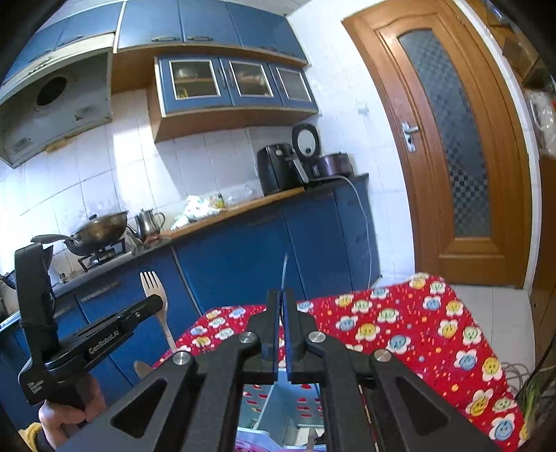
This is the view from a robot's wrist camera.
With the spot at (x=377, y=166) set to zero depth, the spot at (x=320, y=143) sits at 248 millimetres.
With the spot at (x=127, y=355) set to zero depth, the spot at (x=123, y=164) sits at 374 millimetres.
With the spot at (x=433, y=120) set to zero depth, the spot at (x=305, y=101) sits at 460 millimetres.
Relative to the camera, the spot at (x=252, y=197) sits at a depth of 1078 millimetres.
A straight line from the spot at (x=320, y=143) to the spot at (x=123, y=164) would be 1339 millimetres long.
